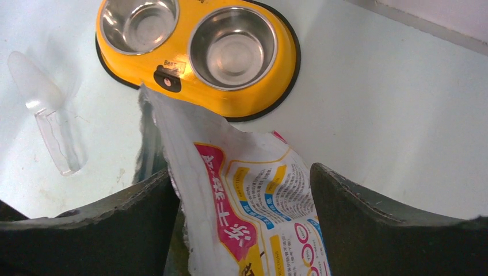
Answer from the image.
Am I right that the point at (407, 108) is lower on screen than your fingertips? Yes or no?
No
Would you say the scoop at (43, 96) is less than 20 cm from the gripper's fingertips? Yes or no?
No
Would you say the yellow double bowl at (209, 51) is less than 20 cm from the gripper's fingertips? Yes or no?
No
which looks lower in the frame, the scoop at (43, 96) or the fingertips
The fingertips
